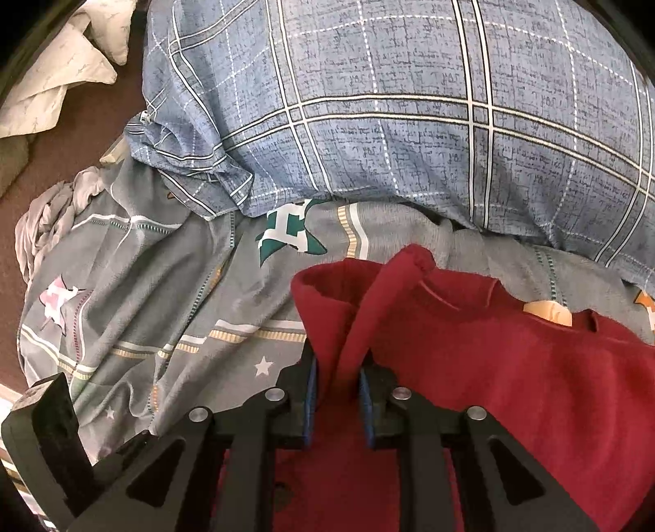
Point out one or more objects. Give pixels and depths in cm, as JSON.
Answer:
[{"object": "dark red knit garment", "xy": [511, 368], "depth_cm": 10.1}, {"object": "grey star-print sheet", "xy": [164, 295], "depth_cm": 23.3}, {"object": "blue plaid pillow", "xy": [388, 115], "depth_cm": 15.2}]

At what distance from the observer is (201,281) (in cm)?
25.4

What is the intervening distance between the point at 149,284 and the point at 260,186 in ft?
0.56

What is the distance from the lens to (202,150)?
236mm

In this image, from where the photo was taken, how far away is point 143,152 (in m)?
0.23

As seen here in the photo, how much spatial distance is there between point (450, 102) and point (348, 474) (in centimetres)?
22.9

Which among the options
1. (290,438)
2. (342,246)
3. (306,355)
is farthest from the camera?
(342,246)

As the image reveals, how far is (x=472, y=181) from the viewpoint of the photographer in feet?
0.53

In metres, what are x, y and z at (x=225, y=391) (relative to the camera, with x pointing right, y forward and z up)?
(-0.086, 0.176, -0.089)

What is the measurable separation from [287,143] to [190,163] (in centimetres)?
13.0

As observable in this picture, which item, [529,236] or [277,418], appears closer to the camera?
[277,418]

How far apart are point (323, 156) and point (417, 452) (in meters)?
0.21

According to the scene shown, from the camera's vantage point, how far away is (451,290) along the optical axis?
159mm

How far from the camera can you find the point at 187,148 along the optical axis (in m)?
0.23

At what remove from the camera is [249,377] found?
0.18 m

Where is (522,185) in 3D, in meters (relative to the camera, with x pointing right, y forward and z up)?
(0.141, 0.138, 0.071)

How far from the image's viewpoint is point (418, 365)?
124 millimetres

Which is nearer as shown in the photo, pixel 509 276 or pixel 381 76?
pixel 381 76
